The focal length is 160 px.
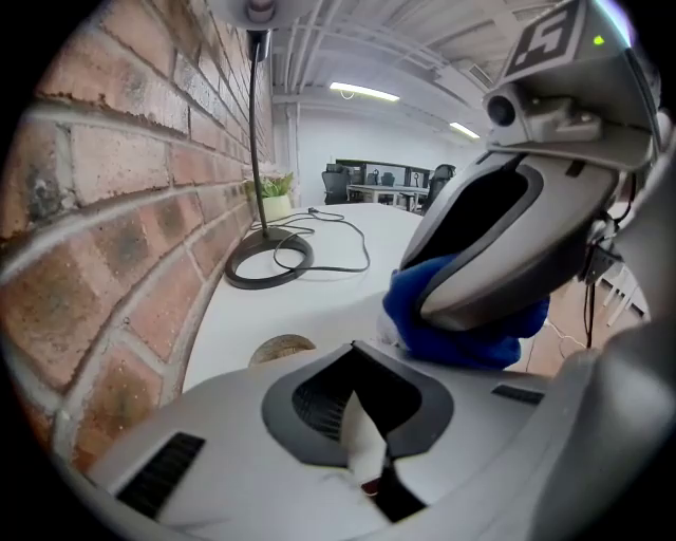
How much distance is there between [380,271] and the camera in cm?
22.9

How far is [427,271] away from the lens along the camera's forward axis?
7.1cm

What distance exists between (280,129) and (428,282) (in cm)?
404.4

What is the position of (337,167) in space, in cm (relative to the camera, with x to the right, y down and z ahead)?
(-25.9, -183.1, 273.6)

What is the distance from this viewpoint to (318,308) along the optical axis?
0.539 ft

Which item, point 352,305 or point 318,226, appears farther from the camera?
point 318,226

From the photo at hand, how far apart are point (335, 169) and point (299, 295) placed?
3.156m

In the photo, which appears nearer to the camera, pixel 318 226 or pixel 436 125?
pixel 318 226

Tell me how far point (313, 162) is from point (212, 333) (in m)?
3.831

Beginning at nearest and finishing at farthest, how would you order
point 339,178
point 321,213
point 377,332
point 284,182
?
point 377,332
point 284,182
point 321,213
point 339,178

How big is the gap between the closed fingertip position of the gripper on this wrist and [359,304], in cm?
6.0

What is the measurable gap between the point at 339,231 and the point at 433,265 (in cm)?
32.9

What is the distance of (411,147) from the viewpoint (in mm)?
3543

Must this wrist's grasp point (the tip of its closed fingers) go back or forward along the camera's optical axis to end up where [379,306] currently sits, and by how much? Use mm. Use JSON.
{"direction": "forward", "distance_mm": 57}

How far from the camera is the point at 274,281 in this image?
7.49 inches

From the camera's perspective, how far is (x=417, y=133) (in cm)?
339.0

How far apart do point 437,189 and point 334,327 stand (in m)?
2.001

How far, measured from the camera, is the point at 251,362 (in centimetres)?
10.5

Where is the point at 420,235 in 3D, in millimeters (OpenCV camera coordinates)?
(45, -19, 98)

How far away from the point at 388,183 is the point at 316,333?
170.69 inches

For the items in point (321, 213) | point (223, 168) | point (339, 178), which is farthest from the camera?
point (339, 178)

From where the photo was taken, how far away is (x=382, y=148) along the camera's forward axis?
11.085ft

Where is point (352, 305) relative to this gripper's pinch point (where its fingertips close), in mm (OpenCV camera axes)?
(-7, -9, 58)

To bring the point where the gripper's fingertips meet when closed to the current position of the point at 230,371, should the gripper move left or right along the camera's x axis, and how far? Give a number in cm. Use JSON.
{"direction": "left", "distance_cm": 10.4}

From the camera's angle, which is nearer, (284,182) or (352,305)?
(352,305)

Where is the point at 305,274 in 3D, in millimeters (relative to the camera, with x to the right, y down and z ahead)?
(-64, 14, 220)

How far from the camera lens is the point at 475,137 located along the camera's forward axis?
126.67 inches
